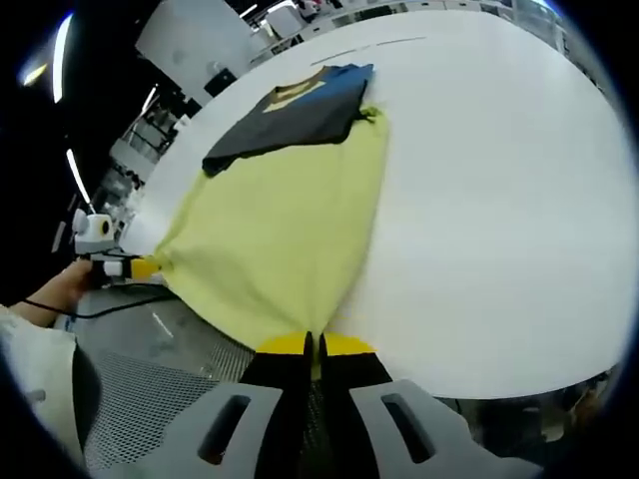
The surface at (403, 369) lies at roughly 3.7 inches from the camera.
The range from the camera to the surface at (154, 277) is 12.2 inches.
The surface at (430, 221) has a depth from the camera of 4.8 inches.
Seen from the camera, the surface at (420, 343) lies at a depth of 3.8 inches.
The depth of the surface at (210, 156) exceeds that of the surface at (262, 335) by 7.5 inches.
